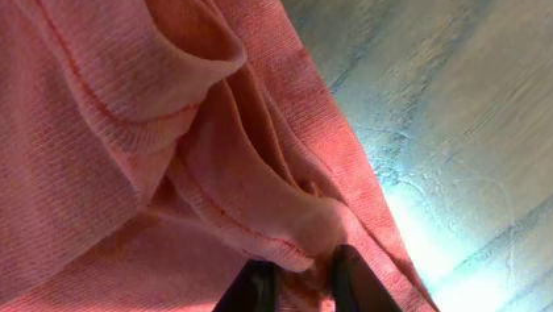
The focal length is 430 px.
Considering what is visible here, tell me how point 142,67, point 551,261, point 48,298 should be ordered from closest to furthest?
point 142,67, point 48,298, point 551,261

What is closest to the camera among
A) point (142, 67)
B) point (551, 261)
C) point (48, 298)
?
point (142, 67)

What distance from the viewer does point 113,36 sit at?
0.234 ft

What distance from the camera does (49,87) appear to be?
0.251ft

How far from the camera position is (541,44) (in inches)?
3.58

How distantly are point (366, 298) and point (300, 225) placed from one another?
0.076ft

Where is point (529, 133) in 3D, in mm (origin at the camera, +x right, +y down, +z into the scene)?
(62, -5, 100)

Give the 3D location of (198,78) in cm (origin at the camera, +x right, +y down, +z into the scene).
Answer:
(-1.4, -1.4, 7.6)

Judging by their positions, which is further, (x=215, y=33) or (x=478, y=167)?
(x=478, y=167)

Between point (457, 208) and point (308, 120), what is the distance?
0.154 feet

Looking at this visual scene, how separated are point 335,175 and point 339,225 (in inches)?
0.43

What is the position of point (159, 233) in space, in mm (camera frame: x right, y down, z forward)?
(-25, 16, 93)

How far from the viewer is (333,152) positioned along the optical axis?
0.092 metres

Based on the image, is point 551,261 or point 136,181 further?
point 551,261

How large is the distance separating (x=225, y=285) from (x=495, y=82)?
0.076 m

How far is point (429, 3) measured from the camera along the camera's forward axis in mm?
83

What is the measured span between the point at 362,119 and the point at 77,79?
0.181 feet

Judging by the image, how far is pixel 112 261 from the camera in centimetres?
9.4

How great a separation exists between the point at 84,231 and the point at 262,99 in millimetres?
43

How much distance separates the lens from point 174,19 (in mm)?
75

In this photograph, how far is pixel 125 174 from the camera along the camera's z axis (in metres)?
0.083

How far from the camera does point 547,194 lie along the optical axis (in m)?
0.109
